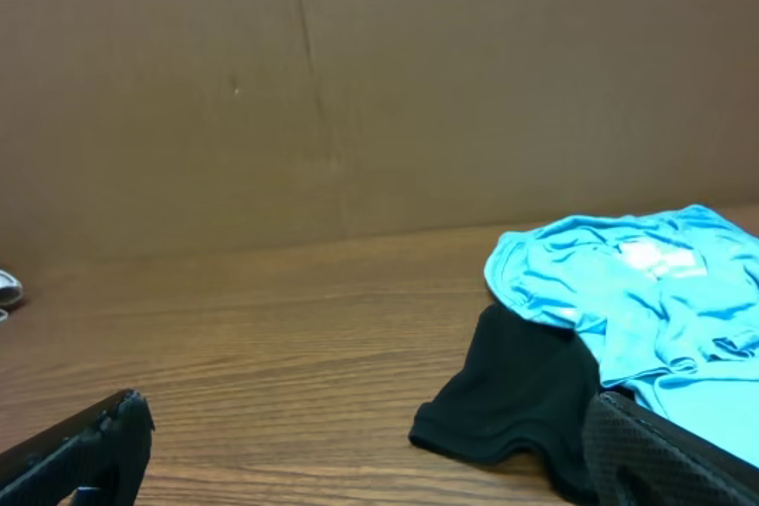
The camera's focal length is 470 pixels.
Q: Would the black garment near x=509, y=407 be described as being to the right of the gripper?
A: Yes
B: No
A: A
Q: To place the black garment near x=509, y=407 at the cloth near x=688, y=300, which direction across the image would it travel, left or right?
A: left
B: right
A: B
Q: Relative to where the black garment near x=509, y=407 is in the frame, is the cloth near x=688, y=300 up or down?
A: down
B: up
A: B
